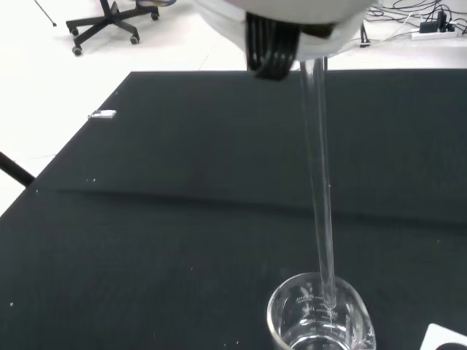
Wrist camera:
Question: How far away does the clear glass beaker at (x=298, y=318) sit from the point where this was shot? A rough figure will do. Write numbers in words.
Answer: Thirty-six centimetres.

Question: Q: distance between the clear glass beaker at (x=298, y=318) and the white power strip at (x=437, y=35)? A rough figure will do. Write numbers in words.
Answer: Two hundred thirty-seven centimetres.

